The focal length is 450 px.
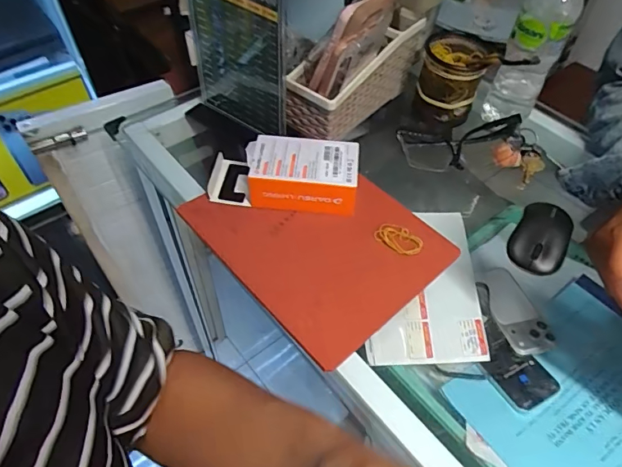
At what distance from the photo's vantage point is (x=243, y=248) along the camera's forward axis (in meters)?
0.469

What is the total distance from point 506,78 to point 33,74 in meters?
0.843

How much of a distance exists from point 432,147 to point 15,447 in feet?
1.730

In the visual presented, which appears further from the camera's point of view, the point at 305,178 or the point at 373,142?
the point at 373,142

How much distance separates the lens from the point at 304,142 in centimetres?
50.5

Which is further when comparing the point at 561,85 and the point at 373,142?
the point at 561,85

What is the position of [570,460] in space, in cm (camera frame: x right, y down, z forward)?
(29.7, 26.0, 50.9)

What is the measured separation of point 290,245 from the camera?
0.478 meters

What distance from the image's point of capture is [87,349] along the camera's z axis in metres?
0.265

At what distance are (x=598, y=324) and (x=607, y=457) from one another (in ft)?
0.586

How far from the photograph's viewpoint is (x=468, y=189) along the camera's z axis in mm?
713

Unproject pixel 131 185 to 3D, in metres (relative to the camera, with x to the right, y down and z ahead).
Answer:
(-0.297, -0.080, 0.757)

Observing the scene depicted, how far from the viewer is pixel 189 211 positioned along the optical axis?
49.4 cm

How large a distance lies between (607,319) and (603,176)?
24.7 centimetres

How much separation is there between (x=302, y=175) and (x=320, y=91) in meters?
0.124

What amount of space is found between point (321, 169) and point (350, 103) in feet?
0.402

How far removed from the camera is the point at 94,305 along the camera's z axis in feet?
0.923

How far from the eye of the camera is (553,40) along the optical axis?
0.505 meters

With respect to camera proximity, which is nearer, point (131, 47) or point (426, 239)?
point (426, 239)

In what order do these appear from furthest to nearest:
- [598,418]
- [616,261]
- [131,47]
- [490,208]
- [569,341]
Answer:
[131,47]
[490,208]
[569,341]
[598,418]
[616,261]

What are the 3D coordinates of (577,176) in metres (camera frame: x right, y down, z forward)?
(0.308, -0.066, 0.513)

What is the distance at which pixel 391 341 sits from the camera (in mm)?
577

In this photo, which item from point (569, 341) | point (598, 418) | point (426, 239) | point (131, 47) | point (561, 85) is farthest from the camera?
point (561, 85)
